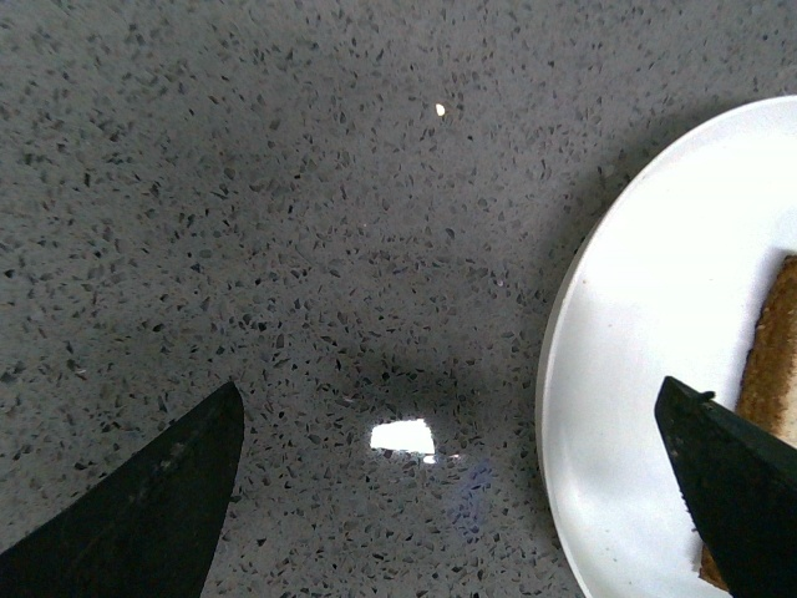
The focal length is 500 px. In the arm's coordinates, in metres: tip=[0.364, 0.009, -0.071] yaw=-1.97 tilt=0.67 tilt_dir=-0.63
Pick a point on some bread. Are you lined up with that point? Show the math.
Bread: pixel (767, 399)
Going straight down, the gripper lands at: (409, 389)
Offset right in the picture ≈ 0.113 m
Offset up in the picture ≈ -0.002 m
Picture right, in the arm's axes = (cos(yaw), sin(yaw)) = (cos(-1.97), sin(-1.97)) = (-0.389, -0.921)
Picture up, in the arm's axes = (-sin(yaw), cos(yaw)) = (0.921, -0.389)
Move = offset right * picture right + offset up * picture up = 0.113 * (-0.389, -0.921) + (-0.002) * (0.921, -0.389) = (-0.046, -0.103) m
New position = tip + move = (0.364, 0.009) + (-0.046, -0.103) = (0.318, -0.094) m
Length of the move = sqrt((-0.046)^2 + (-0.103)^2) = 0.113 m
Lined up (within 0.02 m)? 0.113 >= 0.02, so no
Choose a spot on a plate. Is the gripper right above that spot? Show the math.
Plate: pixel (665, 287)
Going straight down, the gripper lands at: (409, 389)
Offset right in the picture ≈ 0.081 m
Offset up in the picture ≈ 0.032 m
Picture right, in the arm's axes = (cos(yaw), sin(yaw)) = (cos(-1.97), sin(-1.97)) = (-0.389, -0.921)
Picture up, in the arm's axes = (-sin(yaw), cos(yaw)) = (0.921, -0.389)
Move = offset right * picture right + offset up * picture up = 0.081 * (-0.389, -0.921) + 0.032 * (0.921, -0.389) = (-0.002, -0.087) m
New position = tip + move = (0.364, 0.009) + (-0.002, -0.087) = (0.362, -0.078) m
Length of the move = sqrt((-0.002)^2 + (-0.087)^2) = 0.087 m
Lined up (within 0.02 m)? 0.087 >= 0.02, so no
